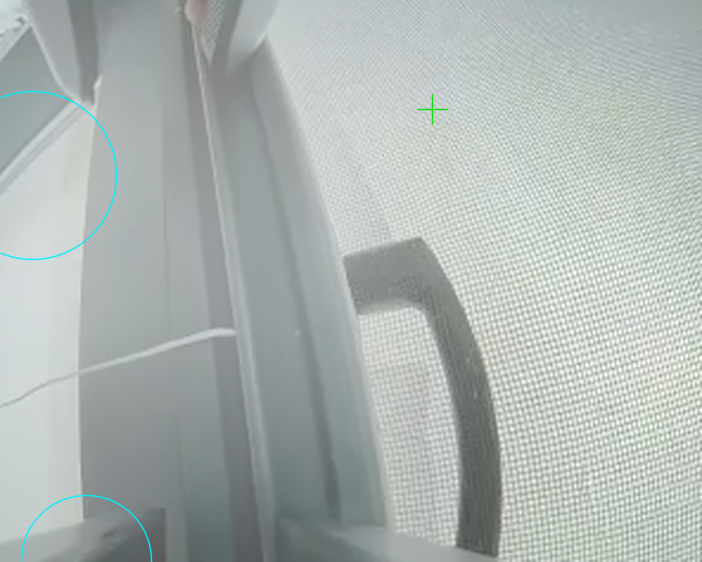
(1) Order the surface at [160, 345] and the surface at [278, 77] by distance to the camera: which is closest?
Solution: surface at [160, 345]
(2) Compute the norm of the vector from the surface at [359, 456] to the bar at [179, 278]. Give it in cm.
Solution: 8.2
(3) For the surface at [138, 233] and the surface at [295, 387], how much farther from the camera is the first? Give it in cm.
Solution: 2.1
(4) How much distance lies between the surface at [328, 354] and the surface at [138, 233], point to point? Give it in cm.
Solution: 8.9
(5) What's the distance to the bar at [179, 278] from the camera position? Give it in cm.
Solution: 11.3
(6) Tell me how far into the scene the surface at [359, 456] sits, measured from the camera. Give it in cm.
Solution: 9.6
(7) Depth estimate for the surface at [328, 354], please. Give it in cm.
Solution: 10.5
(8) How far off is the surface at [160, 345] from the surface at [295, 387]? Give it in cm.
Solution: 4.9
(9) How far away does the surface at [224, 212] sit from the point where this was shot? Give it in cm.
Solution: 12.3
